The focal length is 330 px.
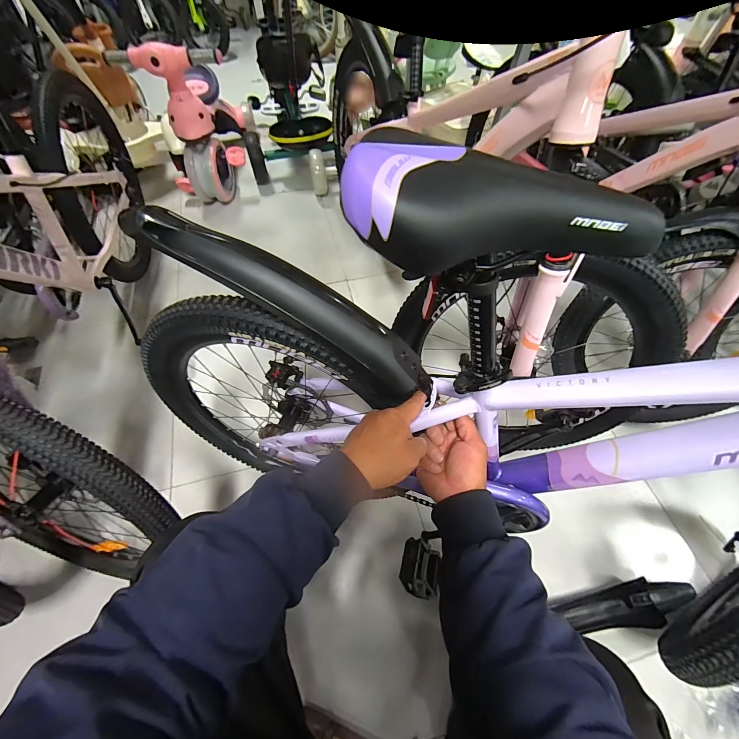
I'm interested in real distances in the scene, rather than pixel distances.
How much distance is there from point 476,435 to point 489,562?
0.149 metres

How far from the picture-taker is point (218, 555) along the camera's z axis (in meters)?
0.280

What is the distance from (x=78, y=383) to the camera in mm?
982

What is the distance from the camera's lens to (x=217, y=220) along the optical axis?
1329 millimetres

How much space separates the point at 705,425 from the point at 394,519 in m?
0.607

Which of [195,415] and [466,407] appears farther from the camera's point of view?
[195,415]

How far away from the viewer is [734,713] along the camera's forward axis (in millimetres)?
593

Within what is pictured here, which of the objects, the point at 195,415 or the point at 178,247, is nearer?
the point at 178,247

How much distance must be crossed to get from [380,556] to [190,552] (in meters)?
0.586

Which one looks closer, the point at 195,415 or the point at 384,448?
the point at 384,448

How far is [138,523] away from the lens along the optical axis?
1.595 ft

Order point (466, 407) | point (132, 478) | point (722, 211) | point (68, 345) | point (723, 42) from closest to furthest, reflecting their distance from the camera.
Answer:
point (466, 407), point (132, 478), point (722, 211), point (723, 42), point (68, 345)

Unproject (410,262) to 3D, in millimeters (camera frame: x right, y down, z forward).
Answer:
(31, -79, 243)

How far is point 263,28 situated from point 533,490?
5.888 feet

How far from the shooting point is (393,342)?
408 millimetres

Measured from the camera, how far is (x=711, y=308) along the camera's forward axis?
0.649 m

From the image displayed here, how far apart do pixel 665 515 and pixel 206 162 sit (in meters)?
1.727

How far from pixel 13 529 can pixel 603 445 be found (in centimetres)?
93.1

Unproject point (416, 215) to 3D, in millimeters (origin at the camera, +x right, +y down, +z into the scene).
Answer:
(32, -104, 221)

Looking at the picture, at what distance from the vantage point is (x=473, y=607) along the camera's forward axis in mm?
322

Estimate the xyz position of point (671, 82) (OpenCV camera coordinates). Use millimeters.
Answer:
(782, -743, 848)

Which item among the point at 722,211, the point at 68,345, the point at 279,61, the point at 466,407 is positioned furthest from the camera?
the point at 279,61

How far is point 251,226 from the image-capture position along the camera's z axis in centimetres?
132.0
